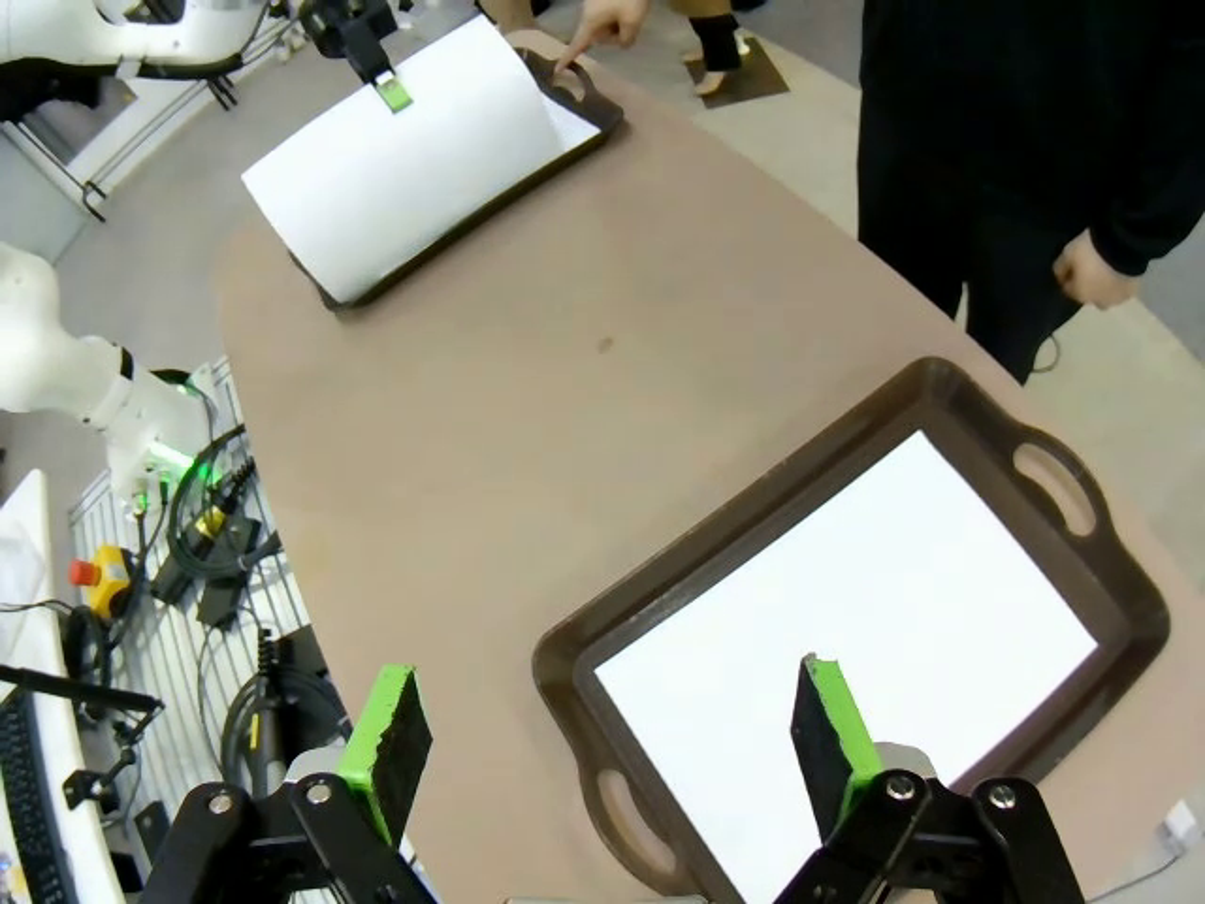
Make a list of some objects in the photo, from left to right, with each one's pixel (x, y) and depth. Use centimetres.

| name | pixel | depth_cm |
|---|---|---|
| red emergency stop button | [81, 573] | 74.1 |
| white paper sheet | [362, 189] | 61.2 |
| white paper sheet | [944, 631] | 41.6 |
| brown tray | [1032, 481] | 43.1 |

